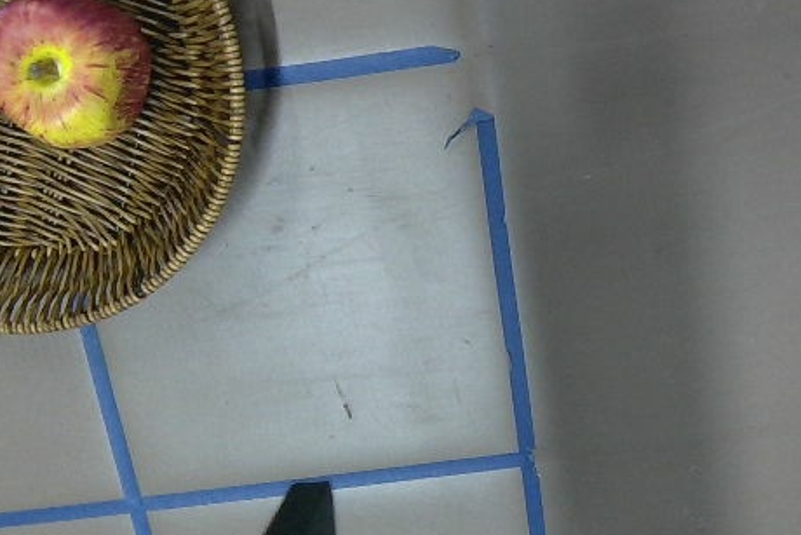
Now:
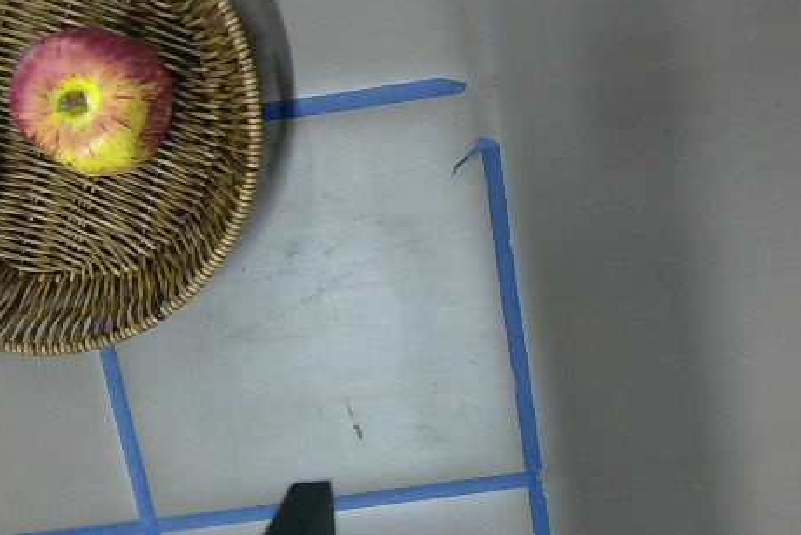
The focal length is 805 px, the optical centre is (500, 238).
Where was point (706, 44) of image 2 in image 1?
[711, 12]
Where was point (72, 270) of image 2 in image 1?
[48, 245]
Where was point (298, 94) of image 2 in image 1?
[283, 62]
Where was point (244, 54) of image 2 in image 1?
[225, 20]
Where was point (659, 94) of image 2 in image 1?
[661, 65]
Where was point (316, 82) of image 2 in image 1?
[302, 49]
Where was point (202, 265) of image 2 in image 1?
[184, 241]
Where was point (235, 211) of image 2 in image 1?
[218, 186]
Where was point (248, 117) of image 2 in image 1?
[230, 87]
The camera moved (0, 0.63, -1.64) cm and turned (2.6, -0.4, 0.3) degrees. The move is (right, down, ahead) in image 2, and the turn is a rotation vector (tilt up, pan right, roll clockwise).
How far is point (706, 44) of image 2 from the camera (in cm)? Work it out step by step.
In image 1: (711, 12)
Lens distortion: small
With the camera's turn undone = (711, 12) rotated by (-2.6, 0.4, -0.3) degrees = (713, 49)
Disparity in x = 713 - 706 = 7 px, too small to triangulate
Depth by eye ≈ 43.2 cm
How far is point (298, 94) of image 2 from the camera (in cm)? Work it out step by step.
In image 1: (283, 62)
Lens distortion: small
With the camera's turn undone = (283, 62) rotated by (-2.6, 0.4, -0.3) degrees = (290, 101)
Disparity in x = 290 - 298 = -8 px, too small to triangulate
Depth by eye ≈ 43.5 cm
